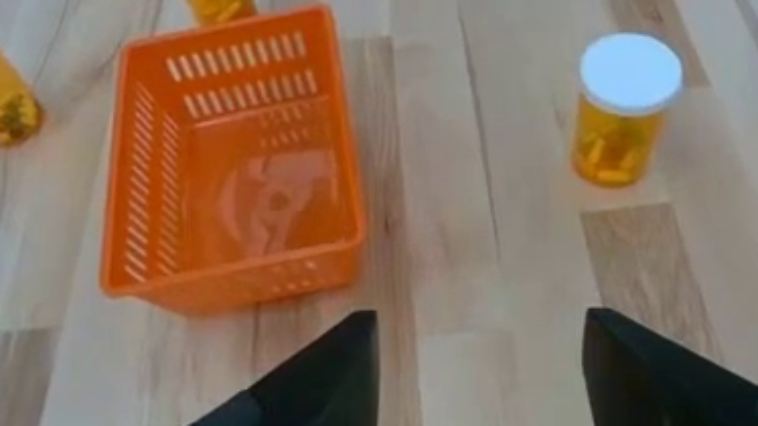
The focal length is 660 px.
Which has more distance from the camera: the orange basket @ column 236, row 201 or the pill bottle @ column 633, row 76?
Comparing the orange basket @ column 236, row 201 and the pill bottle @ column 633, row 76, the more distant object is the orange basket.
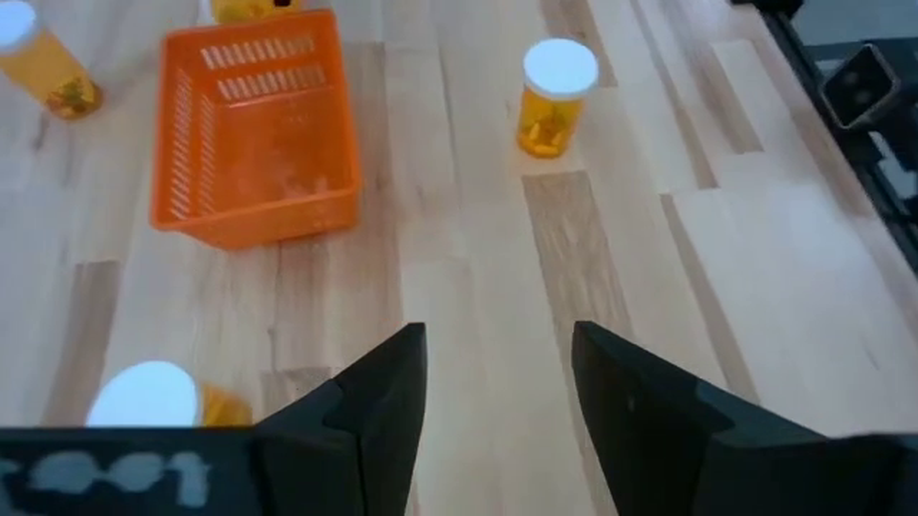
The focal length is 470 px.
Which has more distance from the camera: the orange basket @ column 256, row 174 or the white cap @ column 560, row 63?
Comparing the orange basket @ column 256, row 174 and the white cap @ column 560, row 63, the more distant object is the orange basket.
